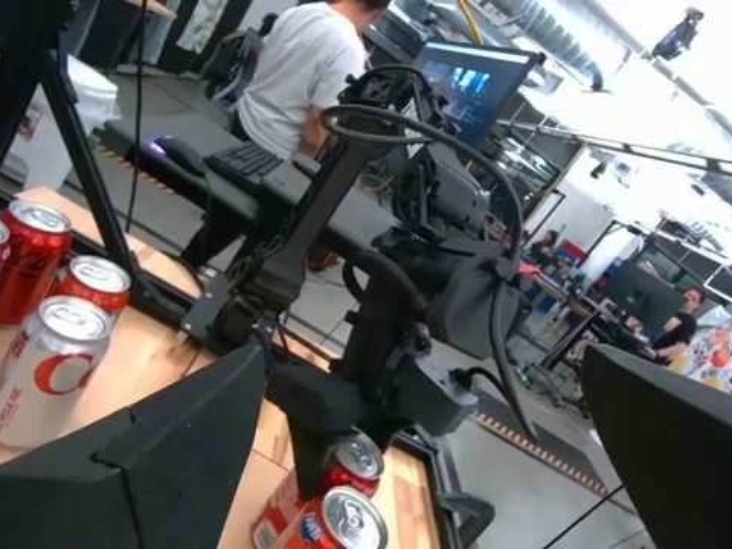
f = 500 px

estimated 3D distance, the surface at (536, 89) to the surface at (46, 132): 441 centimeters
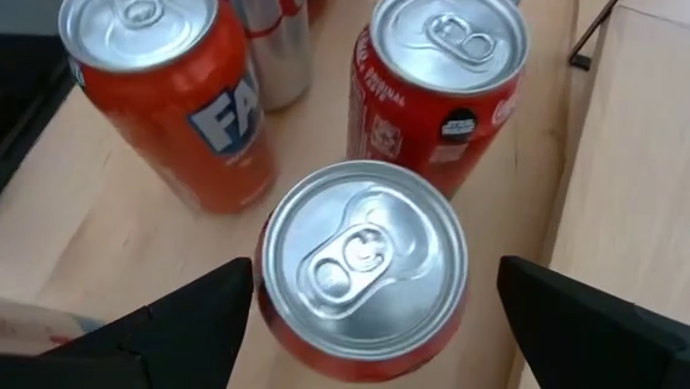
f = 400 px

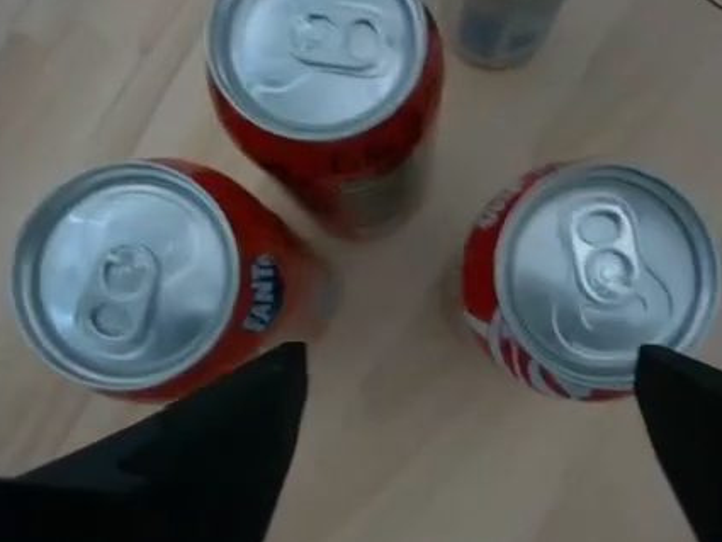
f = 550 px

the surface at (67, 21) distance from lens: 33 centimeters
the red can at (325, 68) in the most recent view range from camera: 14 centimeters
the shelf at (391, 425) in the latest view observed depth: 25 centimeters
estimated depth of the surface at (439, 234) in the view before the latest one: 10 centimeters
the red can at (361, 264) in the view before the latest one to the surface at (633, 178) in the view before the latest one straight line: 18 centimeters
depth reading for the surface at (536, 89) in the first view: 498 centimeters
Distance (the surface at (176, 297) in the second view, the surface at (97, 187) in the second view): 20 centimeters
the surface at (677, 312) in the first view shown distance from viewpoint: 406 centimeters
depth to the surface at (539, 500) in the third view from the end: 274 centimeters
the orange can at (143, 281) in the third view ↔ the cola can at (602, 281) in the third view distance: 11 centimeters
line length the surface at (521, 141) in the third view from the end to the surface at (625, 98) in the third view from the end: 106 centimeters
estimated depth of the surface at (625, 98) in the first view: 448 centimeters
